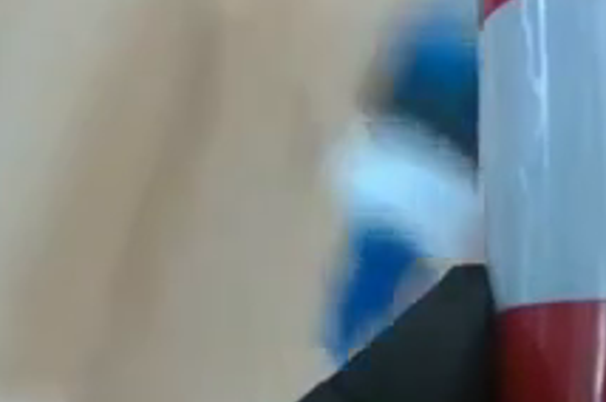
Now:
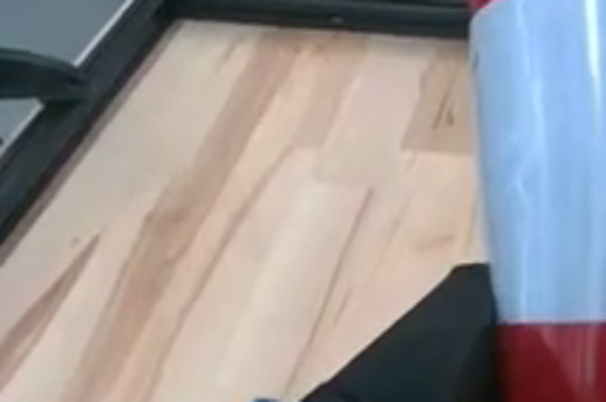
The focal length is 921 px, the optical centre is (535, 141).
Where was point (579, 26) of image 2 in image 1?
moved
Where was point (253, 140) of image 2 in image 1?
out of view
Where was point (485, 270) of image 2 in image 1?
on the gripper
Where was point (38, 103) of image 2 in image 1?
out of view
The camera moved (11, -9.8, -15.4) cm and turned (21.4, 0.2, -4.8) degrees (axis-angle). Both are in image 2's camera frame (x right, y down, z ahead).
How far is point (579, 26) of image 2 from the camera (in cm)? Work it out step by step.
Match in image 1: it moved, so can't triangulate
Estimated depth: about 9.9 cm
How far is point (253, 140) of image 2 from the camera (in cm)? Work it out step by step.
Match in image 1: out of view, so can't triangulate
Estimated depth: about 52.9 cm
